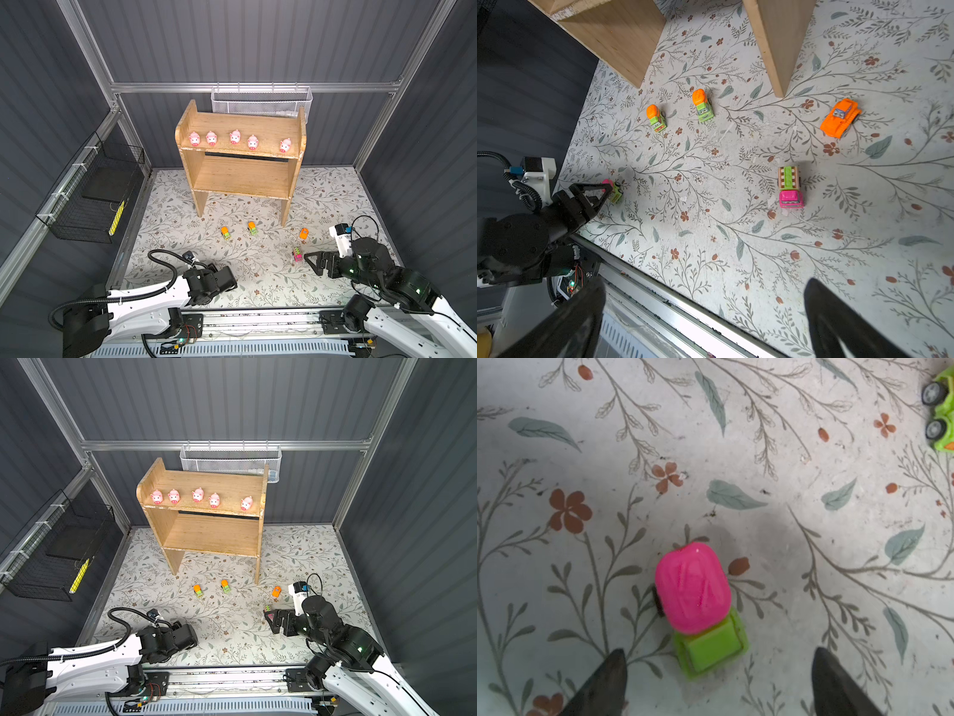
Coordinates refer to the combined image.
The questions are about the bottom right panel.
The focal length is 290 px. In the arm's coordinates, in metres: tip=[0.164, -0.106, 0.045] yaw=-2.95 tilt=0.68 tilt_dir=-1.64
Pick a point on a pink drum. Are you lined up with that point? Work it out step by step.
Pink drum: at (697, 601)
Going straight down, the gripper lands at: (710, 657)
Gap right in the picture ≈ -0.005 m
Gap up in the picture ≈ 0.019 m
Picture right, in the arm's axes = (cos(yaw), sin(yaw)) = (cos(-2.95), sin(-2.95)) = (-0.982, -0.190)
Picture up, in the arm's axes = (-sin(yaw), cos(yaw)) = (0.190, -0.982)
Move = gap right × picture right + gap up × picture up = -0.005 × (-0.982, -0.190) + 0.019 × (0.190, -0.982) = (0.009, -0.018) m
New position = tip + move = (0.164, -0.106) + (0.009, -0.018) = (0.173, -0.124) m
Length of the move = √(0.009² + (-0.018)²) = 0.02012 m
Lined up (within 0.02 m)? 0.02012 ≥ 0.02, so no
